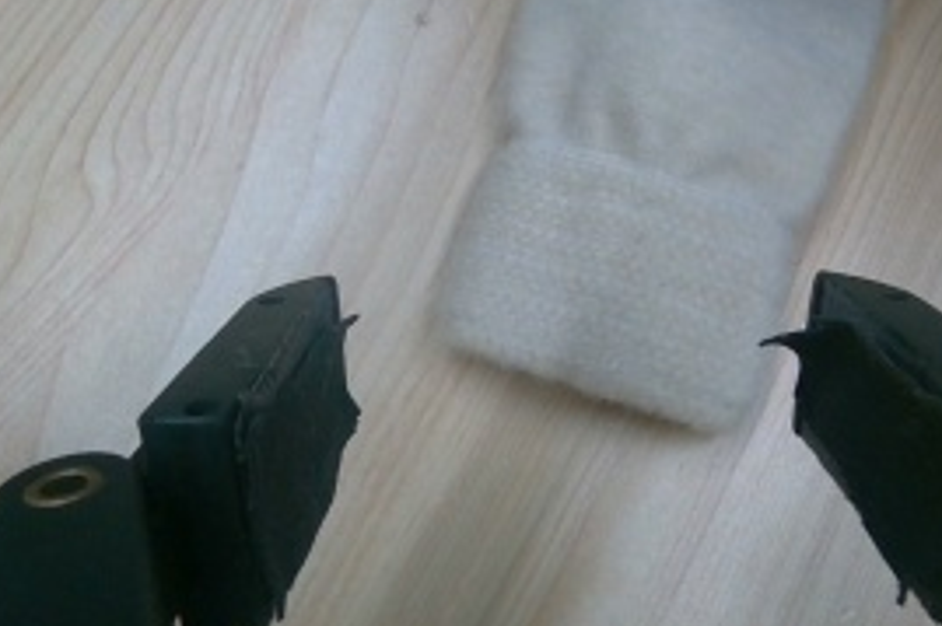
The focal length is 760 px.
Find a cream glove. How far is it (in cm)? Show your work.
Position in the image: (688, 68)
Endpoints: (505, 83), (825, 185)
Apparent size = √((825 - 505)² + (185 - 83)²) = 336 px
Real size ≈ 8.2 cm
Depth = focal length · real size / apparent size = 760 · 8.2 / 336 = 18.5 cm
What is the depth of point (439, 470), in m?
0.170
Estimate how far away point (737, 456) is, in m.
0.177
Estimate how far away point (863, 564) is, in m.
0.172
